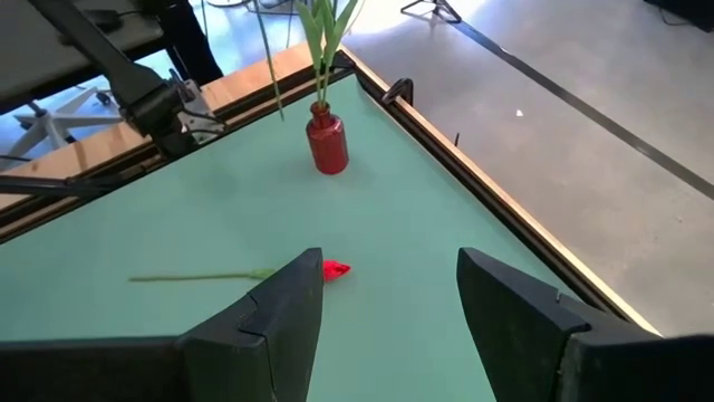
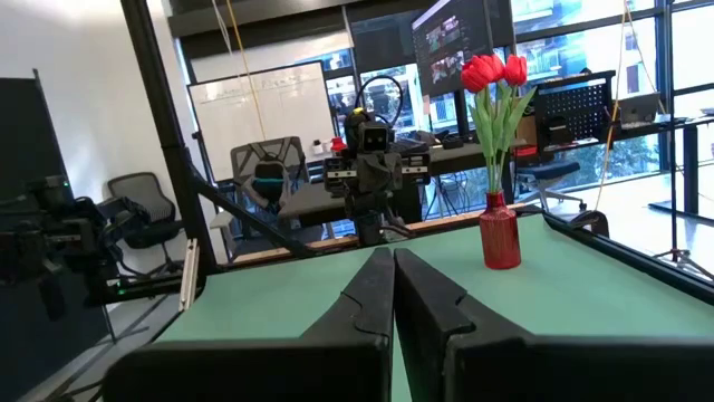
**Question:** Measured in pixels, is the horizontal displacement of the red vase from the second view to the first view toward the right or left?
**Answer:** Left

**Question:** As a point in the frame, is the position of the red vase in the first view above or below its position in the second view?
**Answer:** Above

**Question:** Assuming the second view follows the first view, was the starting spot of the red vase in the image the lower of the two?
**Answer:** No

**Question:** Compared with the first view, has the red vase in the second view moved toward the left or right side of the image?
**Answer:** Right

